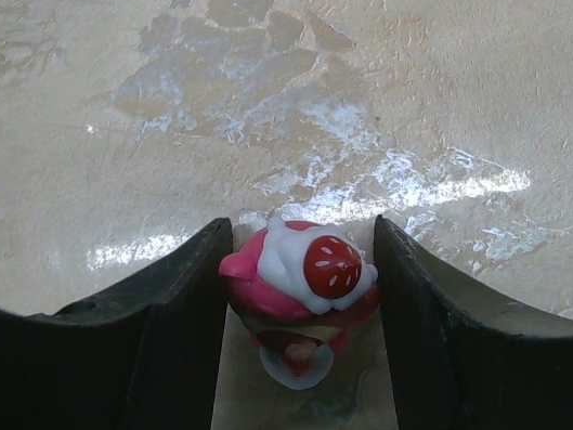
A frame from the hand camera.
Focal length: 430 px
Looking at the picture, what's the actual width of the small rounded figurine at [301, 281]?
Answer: Roughly 4.0 centimeters.
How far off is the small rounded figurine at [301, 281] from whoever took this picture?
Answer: Approximately 10.9 centimeters.
